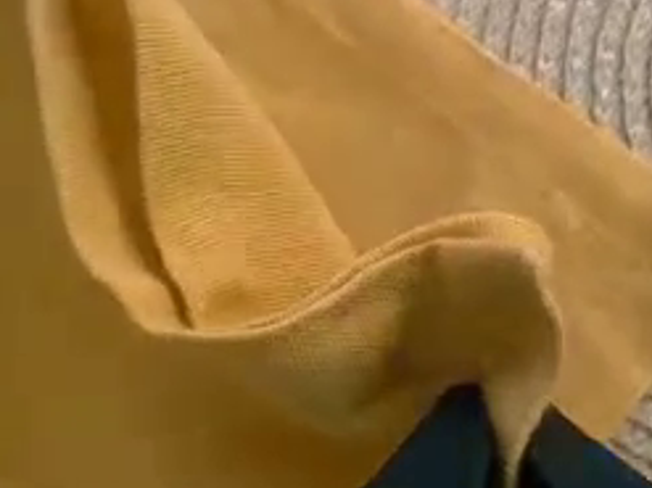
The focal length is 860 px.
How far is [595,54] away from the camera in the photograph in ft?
0.55

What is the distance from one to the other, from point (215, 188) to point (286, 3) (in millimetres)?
42

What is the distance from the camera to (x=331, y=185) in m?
0.17

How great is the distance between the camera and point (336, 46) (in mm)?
174

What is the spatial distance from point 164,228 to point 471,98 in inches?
2.53

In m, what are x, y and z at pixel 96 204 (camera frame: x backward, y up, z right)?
(-0.168, 0.007, -0.043)

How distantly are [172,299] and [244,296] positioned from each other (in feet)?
0.04

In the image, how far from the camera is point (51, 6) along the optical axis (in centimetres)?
17.2

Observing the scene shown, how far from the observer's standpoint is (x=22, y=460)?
0.583 ft

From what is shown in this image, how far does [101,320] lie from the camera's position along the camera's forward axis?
169mm

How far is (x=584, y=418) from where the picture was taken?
161 mm

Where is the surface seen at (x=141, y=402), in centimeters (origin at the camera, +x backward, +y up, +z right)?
(-16.4, -3.0, -3.4)

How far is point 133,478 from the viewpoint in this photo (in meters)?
0.16

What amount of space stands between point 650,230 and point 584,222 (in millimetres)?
13

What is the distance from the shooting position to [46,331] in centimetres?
17.6

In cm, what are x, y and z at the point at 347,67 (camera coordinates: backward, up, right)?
(-17.3, 3.5, 0.5)

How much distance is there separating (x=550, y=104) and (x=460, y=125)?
0.02 m

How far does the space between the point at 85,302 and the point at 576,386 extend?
9.7 cm
